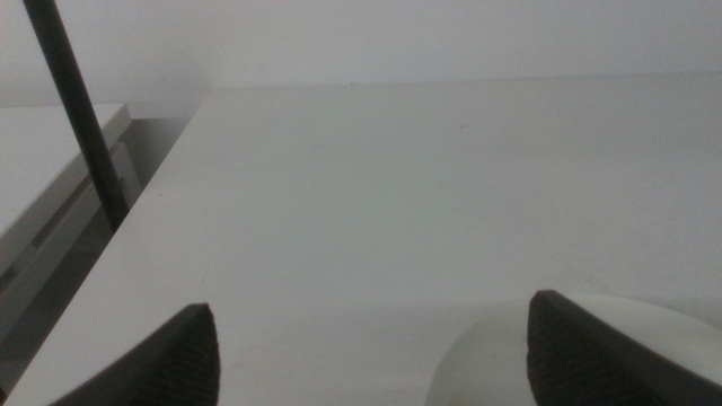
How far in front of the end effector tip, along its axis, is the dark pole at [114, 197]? around 12.2 inches
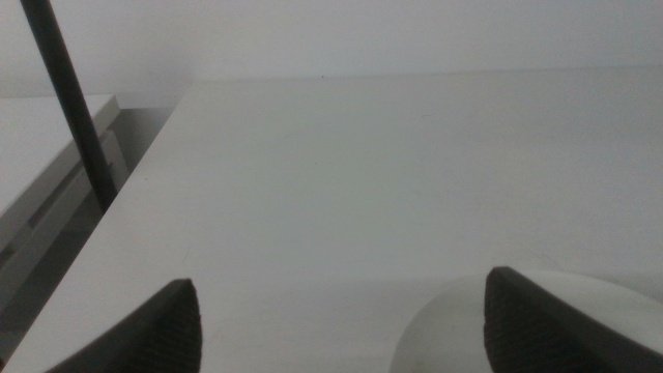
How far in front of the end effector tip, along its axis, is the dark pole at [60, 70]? around 11.2 inches
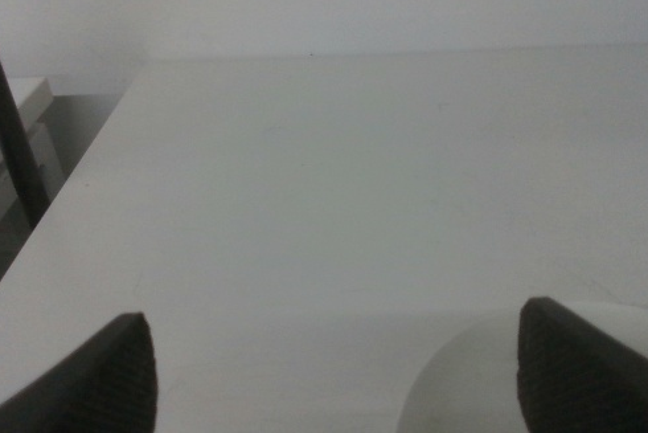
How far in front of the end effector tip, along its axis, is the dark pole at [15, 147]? around 11.9 inches
